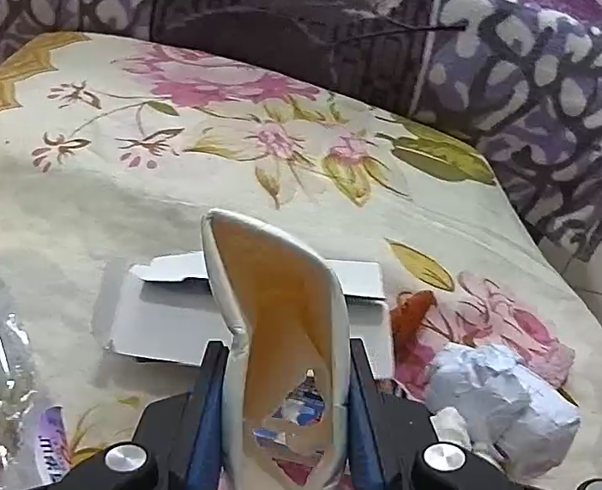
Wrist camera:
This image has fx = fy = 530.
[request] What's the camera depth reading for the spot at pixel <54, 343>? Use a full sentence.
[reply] The camera is separated from the spot at pixel <54, 343> by 10.8 in.
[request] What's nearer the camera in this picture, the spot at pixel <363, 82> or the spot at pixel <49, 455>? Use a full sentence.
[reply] Depth-wise, of the spot at pixel <363, 82> and the spot at pixel <49, 455>, the nearer is the spot at pixel <49, 455>.
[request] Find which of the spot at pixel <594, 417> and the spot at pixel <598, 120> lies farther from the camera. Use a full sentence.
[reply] Between the spot at pixel <598, 120> and the spot at pixel <594, 417>, the one that lies farther from the camera is the spot at pixel <598, 120>.
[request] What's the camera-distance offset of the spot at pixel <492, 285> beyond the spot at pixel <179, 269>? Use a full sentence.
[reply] With the spot at pixel <179, 269> set to zero depth, the spot at pixel <492, 285> sits at 3.0 in.
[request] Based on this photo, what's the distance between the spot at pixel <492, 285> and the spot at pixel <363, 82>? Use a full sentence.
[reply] The estimated distance from the spot at pixel <363, 82> to the spot at pixel <492, 285> is 9.1 in.
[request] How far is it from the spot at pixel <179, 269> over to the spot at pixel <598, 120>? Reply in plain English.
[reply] Straight-line distance, the spot at pixel <179, 269> to the spot at pixel <598, 120>: 16.5 in.
